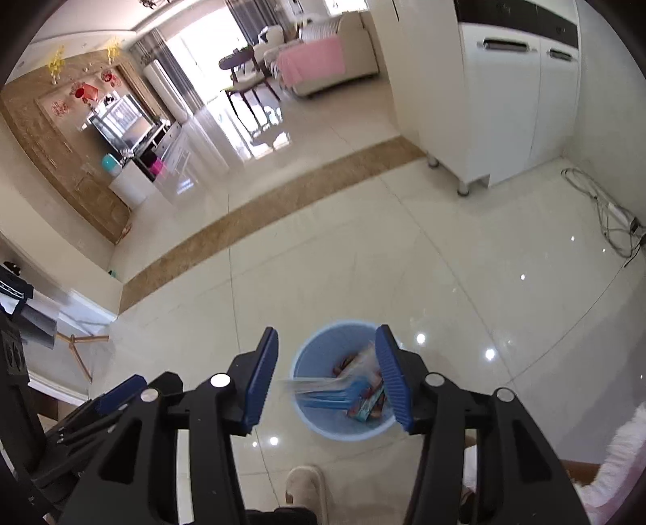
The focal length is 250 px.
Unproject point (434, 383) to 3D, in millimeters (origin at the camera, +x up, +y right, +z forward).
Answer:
(-41, 39, 77)

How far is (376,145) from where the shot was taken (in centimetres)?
123.5

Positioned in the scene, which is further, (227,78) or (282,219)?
(227,78)

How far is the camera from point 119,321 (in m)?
1.228

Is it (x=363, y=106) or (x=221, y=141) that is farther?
(x=221, y=141)

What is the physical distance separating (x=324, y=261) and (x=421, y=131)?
0.732m

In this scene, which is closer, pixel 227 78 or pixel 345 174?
pixel 345 174

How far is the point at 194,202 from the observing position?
1.563 meters

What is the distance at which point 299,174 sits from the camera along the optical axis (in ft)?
4.233

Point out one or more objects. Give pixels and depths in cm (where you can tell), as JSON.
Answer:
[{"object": "bin", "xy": [306, 351], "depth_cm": 50.4}, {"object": "blurred blue-and-white wrapper", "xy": [318, 389]}]

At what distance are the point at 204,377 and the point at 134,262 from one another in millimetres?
1304

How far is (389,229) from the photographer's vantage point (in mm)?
923

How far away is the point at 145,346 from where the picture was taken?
1023 millimetres

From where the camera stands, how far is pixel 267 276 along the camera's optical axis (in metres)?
0.985

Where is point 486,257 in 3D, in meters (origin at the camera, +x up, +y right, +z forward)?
(0.044, 0.561, 0.737)

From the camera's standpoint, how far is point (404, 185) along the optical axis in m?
1.018

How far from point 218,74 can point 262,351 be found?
231.87 inches

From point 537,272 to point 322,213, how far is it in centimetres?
91.0
